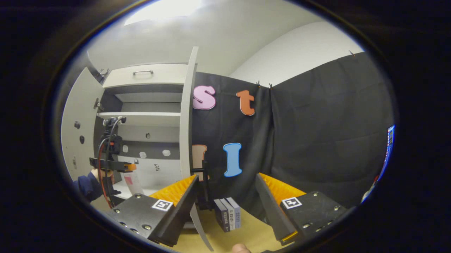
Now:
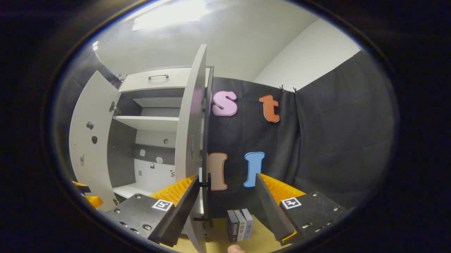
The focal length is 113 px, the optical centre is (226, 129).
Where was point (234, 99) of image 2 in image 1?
[212, 94]
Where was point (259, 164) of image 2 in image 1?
[237, 154]
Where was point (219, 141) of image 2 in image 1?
[198, 133]
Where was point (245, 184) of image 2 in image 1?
[225, 174]
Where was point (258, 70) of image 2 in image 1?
[235, 66]
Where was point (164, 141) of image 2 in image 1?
[146, 135]
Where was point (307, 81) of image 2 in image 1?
[283, 78]
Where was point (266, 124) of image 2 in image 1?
[242, 117]
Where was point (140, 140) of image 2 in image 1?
[122, 135]
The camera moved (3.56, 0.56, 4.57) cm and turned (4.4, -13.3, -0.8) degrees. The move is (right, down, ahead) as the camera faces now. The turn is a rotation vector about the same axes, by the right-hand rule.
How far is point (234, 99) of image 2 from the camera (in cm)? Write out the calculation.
In image 1: (212, 94)
Lens distortion: too large to triangulate
Depth by eye ≈ 84.7 cm
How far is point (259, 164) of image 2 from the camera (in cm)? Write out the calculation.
In image 1: (237, 154)
Lens distortion: too large to triangulate
Depth by eye ≈ 76.8 cm
